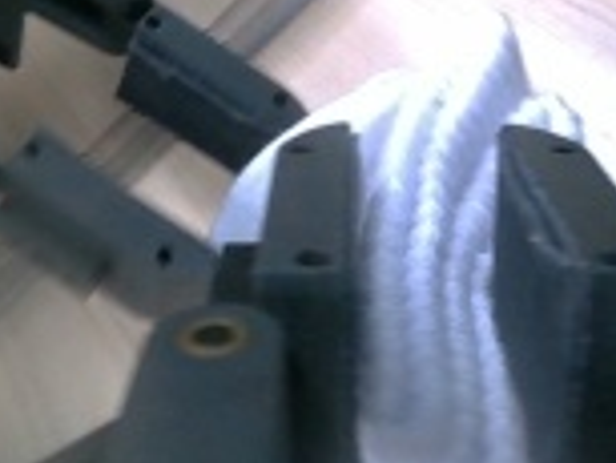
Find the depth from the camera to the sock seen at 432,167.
Roughly 9.8 cm from the viewpoint.

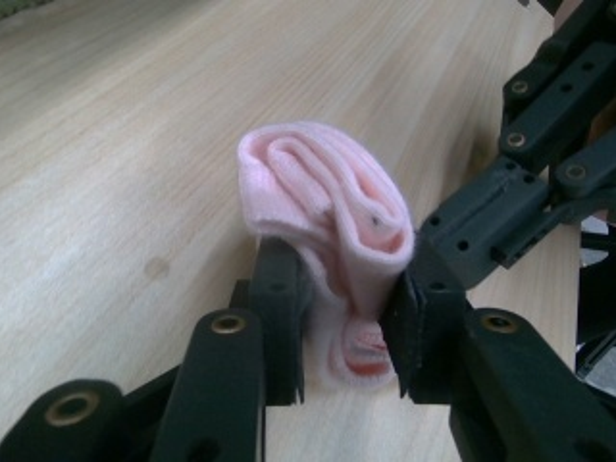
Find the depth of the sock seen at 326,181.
Roughly 8.8 cm from the viewpoint.

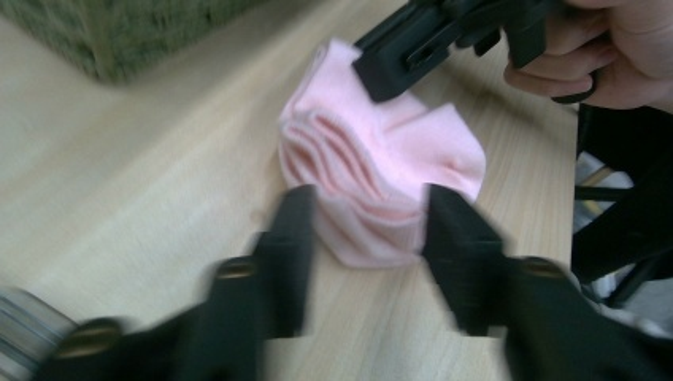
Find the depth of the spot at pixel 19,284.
Roughly 9.8 cm from the viewpoint.

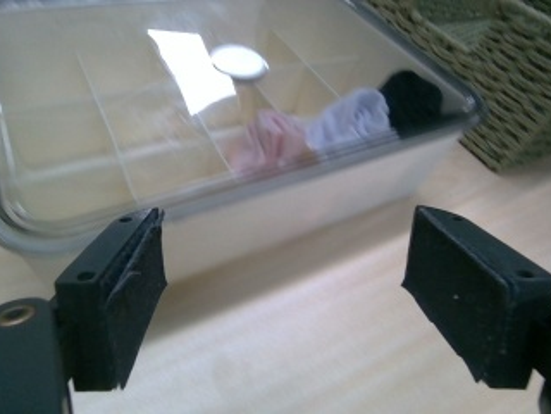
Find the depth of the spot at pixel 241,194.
Roughly 17.7 cm from the viewpoint.

